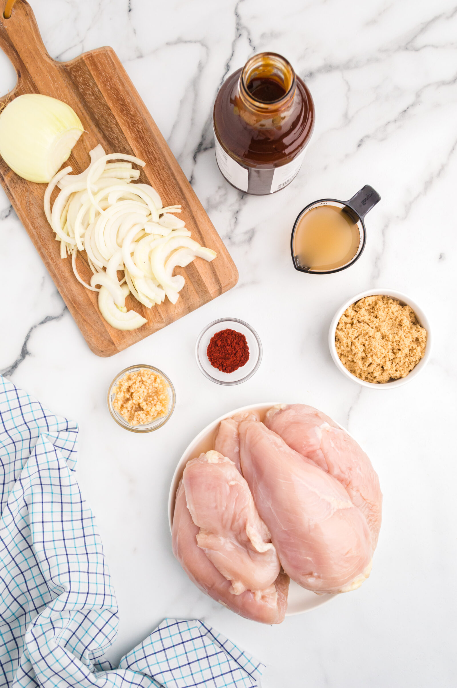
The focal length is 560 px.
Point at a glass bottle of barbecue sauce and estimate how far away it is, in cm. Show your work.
Location: (262, 125)
Opposite edges: (254, 192), (271, 52)
Span in the image = sqrt((271 - 254)^2 + (192 - 52)^2) = 141 px
Physical span ≈ 11.4 cm
Distance = focal length * physical span / span in the image = 560 * 11.4 / 141 = 45.3 cm
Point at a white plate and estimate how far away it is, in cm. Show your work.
Location: (205, 444)
Opposite edges: (199, 434), (304, 609)
Span in the image = sqrt((304 - 199)^2 + (609 - 434)^2) = 204 px
Physical span ≈ 19.9 cm
Distance = focal length * physical span / span in the image = 560 * 19.9 / 204 = 54.6 cm
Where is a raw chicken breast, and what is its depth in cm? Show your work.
Location: (305, 513)
Opposite edges: (243, 422), (354, 587)
Span in the image = sqrt((354 - 243)^2 + (587 - 422)^2) = 199 px
Physical span ≈ 17.3 cm
Distance = focal length * physical span / span in the image = 560 * 17.3 / 199 = 48.7 cm
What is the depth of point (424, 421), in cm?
58.3
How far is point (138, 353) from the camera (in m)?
0.57
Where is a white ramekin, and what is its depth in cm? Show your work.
Location: (403, 300)
Opposite edges: (328, 336), (430, 339)
Span in the image = sqrt((430 - 328)^2 + (339 - 336)^2) = 102 px
Physical span ≈ 9.8 cm
Distance = focal length * physical span / span in the image = 560 * 9.8 / 102 = 53.8 cm
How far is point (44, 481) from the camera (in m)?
0.54
